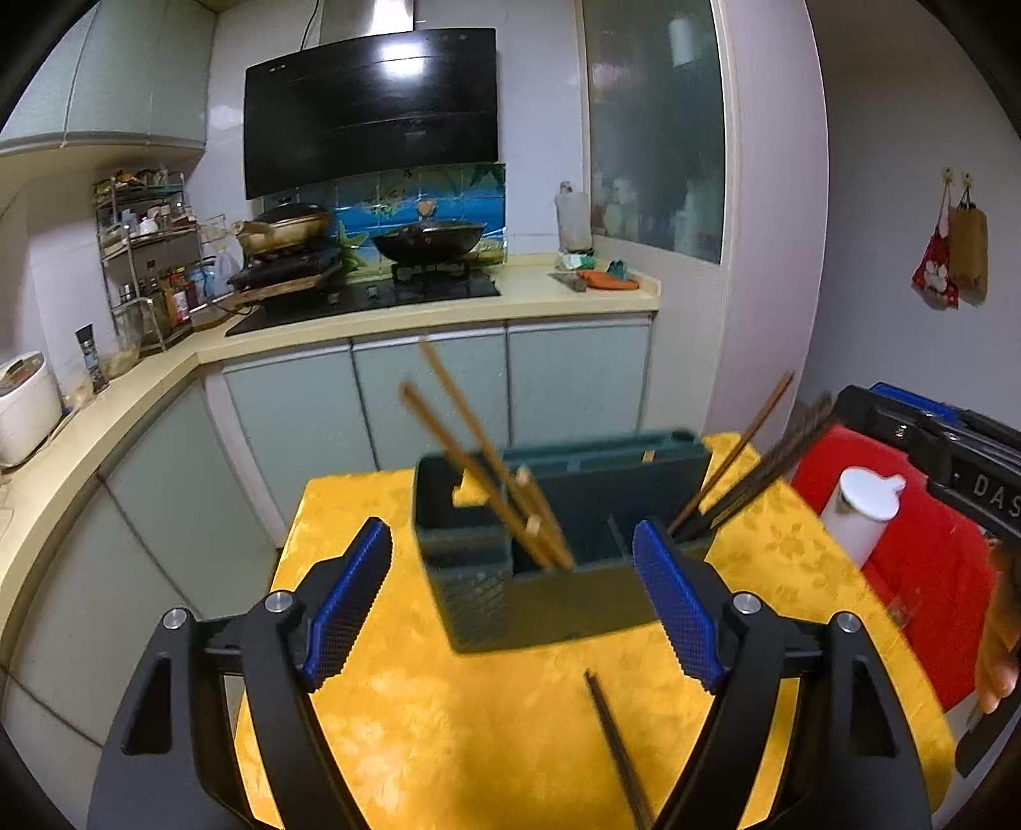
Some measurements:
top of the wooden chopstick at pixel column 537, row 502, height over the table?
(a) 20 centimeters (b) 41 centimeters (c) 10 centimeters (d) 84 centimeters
(a) 20 centimeters
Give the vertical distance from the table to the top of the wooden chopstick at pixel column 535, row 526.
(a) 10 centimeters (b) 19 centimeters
(b) 19 centimeters
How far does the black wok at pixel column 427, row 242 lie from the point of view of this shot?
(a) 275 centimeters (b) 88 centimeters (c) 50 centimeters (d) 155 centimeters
(b) 88 centimeters
